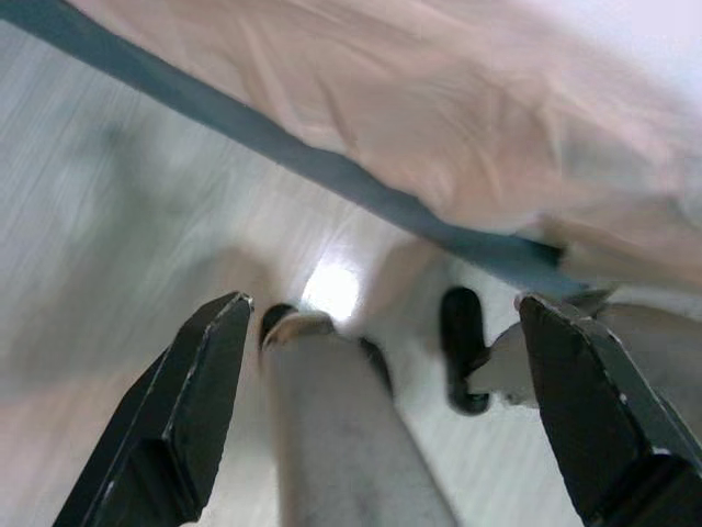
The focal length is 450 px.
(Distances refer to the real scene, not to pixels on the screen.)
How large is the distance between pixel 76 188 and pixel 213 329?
1.958 feet

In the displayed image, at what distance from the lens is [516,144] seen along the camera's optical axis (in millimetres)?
274

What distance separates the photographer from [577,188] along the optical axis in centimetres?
28.2

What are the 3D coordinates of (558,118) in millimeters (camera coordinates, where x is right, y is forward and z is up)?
(111, 239, 77)

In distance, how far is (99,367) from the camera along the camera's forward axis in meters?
0.572

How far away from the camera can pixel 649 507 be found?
0.070 m

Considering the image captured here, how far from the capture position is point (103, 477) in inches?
2.43

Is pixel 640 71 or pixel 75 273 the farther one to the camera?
pixel 75 273

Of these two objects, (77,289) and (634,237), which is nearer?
(634,237)

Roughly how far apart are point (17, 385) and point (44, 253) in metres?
0.171

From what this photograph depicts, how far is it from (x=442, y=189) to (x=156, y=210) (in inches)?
15.59

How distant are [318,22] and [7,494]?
66.7 cm

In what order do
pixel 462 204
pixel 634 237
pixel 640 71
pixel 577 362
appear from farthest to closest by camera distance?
pixel 462 204
pixel 634 237
pixel 640 71
pixel 577 362

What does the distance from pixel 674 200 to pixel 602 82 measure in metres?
0.088

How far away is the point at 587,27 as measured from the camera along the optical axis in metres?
0.208

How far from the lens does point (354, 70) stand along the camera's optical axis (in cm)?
28.5

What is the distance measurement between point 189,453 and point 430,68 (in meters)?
0.237

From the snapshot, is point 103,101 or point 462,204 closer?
point 462,204

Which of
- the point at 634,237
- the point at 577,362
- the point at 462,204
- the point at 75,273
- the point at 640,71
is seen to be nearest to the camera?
the point at 577,362

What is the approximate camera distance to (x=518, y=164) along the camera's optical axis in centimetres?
29.1

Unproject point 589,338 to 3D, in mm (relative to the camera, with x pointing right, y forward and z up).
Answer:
(44, 83, -15)

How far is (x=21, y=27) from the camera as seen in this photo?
54.9 cm

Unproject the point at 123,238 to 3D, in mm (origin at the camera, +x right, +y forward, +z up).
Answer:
(-303, 576, 28)
